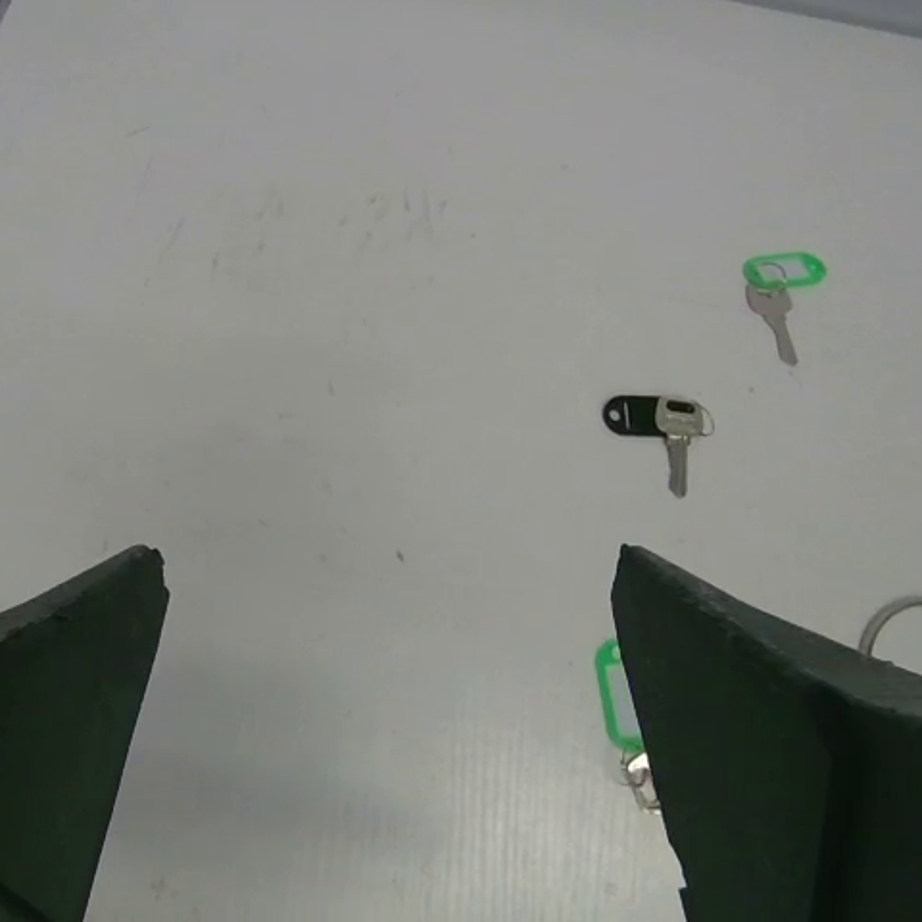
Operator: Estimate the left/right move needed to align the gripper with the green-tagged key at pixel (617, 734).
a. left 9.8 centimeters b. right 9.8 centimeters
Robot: b
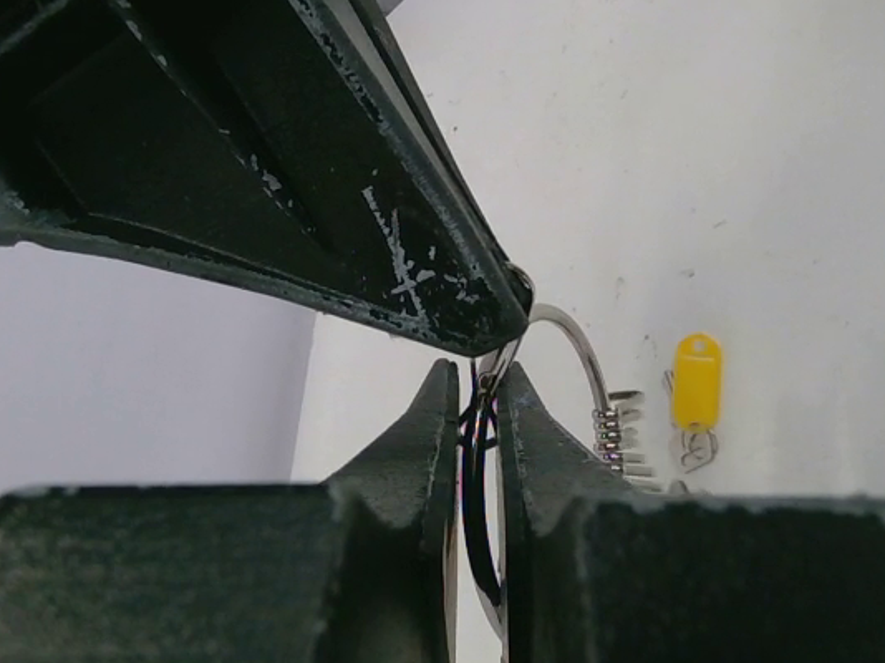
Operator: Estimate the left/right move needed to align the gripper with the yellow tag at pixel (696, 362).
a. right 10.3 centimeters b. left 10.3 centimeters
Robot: a
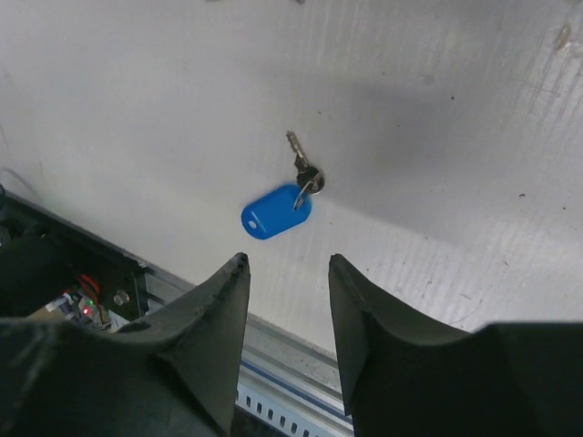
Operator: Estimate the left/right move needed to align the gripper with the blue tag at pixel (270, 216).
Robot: left 1.1 centimeters
